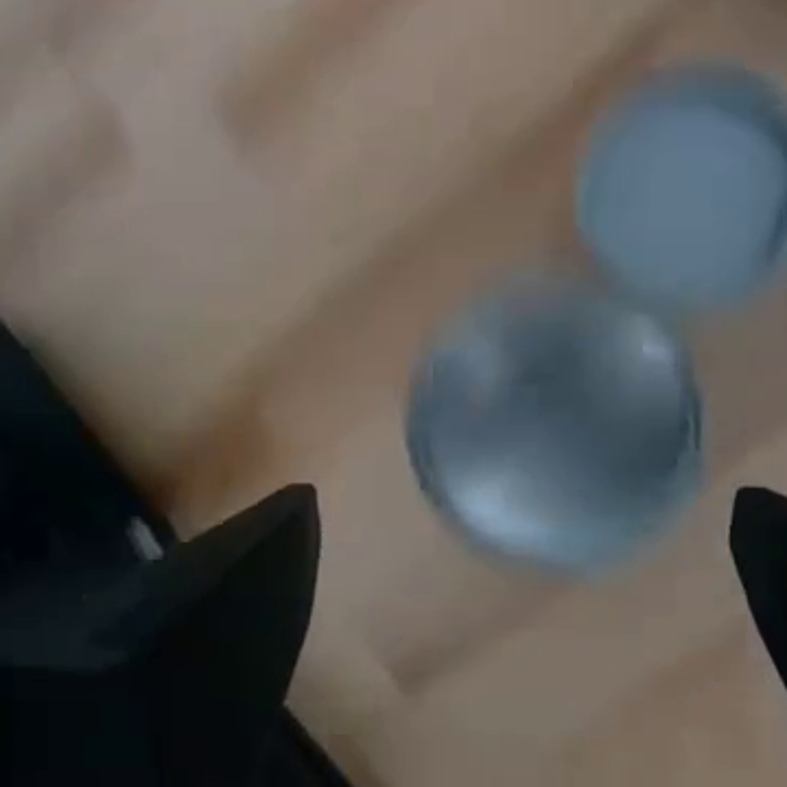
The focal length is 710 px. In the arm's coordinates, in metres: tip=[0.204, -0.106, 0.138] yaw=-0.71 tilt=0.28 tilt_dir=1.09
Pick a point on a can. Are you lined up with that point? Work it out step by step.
Can: pixel (549, 429)
Going straight down, the gripper lands at: (533, 469)
Error right in the image ~ 0.004 m
Error up in the image ~ 0.010 m
Image right, in the arm's axes = (cos(yaw), sin(yaw)) = (cos(-0.71), sin(-0.71)) = (0.758, -0.652)
Image up, in the arm's axes = (-sin(yaw), cos(yaw)) = (0.652, 0.758)
Move = error right * image right + error up * image up = 0.004 * (0.758, -0.652) + 0.010 * (0.652, 0.758) = (0.010, 0.005) m
Goal = tip + move = (0.204, -0.106) + (0.010, 0.005) = (0.214, -0.101) m
Length of the move = sqrt(0.010**2 + 0.005**2) = 0.011 m
Lined up (within 0.02 m)? 0.011 < 0.02, so yes
